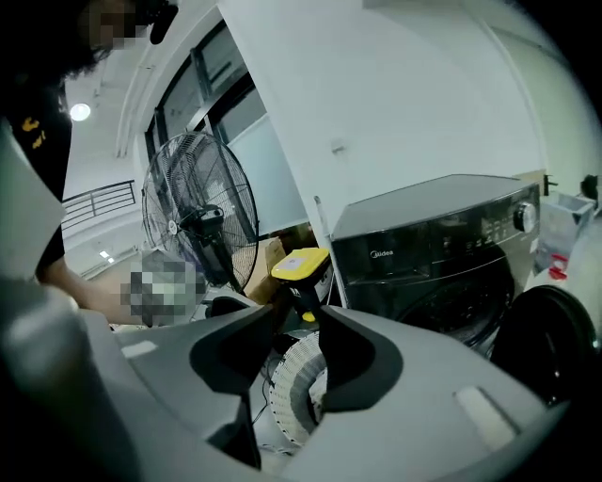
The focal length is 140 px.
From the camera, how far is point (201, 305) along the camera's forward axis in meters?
0.17

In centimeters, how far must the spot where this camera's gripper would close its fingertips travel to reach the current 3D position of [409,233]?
25.9

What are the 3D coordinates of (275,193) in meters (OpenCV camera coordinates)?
(-0.255, -0.488, 1.504)

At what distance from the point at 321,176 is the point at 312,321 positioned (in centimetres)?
111.8

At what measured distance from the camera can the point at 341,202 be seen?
972mm

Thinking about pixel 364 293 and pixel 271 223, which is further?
pixel 271 223

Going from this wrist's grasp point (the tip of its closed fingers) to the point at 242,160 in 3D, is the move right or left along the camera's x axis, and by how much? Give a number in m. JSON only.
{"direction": "left", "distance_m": 0.658}

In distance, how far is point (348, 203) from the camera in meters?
0.96

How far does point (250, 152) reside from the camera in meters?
1.43

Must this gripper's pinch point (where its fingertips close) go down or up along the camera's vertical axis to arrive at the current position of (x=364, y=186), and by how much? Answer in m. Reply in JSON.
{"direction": "up", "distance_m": 0.396}

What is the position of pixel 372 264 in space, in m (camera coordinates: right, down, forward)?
(0.162, 0.057, 0.286)

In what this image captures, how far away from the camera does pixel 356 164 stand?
834 mm

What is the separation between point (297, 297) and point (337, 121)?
126.7 cm

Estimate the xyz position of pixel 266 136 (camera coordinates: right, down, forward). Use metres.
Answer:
(-0.331, -1.066, 1.281)

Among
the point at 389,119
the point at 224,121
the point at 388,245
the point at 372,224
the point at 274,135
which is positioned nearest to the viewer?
the point at 388,245

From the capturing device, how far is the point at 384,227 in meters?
0.26

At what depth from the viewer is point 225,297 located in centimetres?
20.2

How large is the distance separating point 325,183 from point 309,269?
0.61 metres

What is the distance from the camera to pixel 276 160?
135.2 centimetres

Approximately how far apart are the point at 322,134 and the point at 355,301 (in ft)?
3.30

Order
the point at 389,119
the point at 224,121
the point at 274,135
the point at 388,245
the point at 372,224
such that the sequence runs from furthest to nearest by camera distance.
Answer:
the point at 224,121 → the point at 274,135 → the point at 389,119 → the point at 372,224 → the point at 388,245

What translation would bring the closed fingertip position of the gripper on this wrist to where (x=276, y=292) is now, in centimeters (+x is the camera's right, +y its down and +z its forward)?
(-18.9, 42.3, 108.7)

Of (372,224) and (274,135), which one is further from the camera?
(274,135)

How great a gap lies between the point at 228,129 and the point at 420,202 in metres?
2.14

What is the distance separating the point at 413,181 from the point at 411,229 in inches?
31.68

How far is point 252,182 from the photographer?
1.56 m
